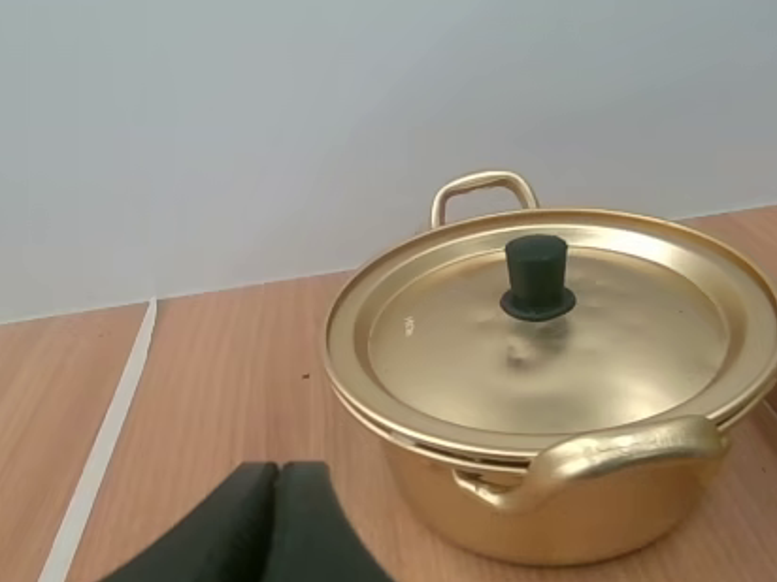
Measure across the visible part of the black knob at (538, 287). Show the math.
Physical size ≈ 3.3 cm
Endpoints: (538, 234), (538, 321)
Size in pixels = 321 − 234 = 87 px
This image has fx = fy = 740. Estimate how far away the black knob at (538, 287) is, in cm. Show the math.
Depth = focal length × physical size ÷ size in pixels = 740 × 3.3 ÷ 87 = 28.1 cm
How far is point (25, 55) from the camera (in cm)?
42.3
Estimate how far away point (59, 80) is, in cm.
43.1
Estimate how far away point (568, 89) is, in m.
0.445
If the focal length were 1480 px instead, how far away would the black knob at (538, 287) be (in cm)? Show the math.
Depth = focal length × physical size ÷ size in pixels = 1480 × 3.3 ÷ 87 = 56.1 cm
